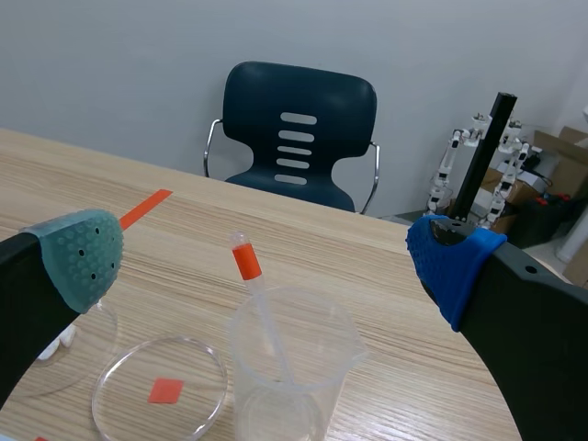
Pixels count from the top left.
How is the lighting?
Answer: Fairly even indoor light
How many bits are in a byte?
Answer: Eight
in the picture how much farther away point column 428, row 266 is than point column 41, row 247
[centimeters]
Answer: 2 centimetres
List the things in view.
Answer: A clear beaker with an orange-banded dropper-like tube, clear round dishes, orange tape, a wooden table, a dark chair, gripper fingers, a black pole and cardboard boxes.
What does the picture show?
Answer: Two robot gripper fingers, one with a teal cover and one with a blue cover, are over a wooden table with a clear beaker and shallow round dishes, with a dark chair behind it.
what is distance of point column 226, row 54 to the camera
[centimeters]
Answer: 108 centimetres
i need the depth for point column 334, row 34
[centimeters]
Answer: 117 centimetres
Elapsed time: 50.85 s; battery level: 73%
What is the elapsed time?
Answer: 50.85 s
10 centimetres — is the dropper at column 267, row 322 closer than that to the camera?
Answer: No
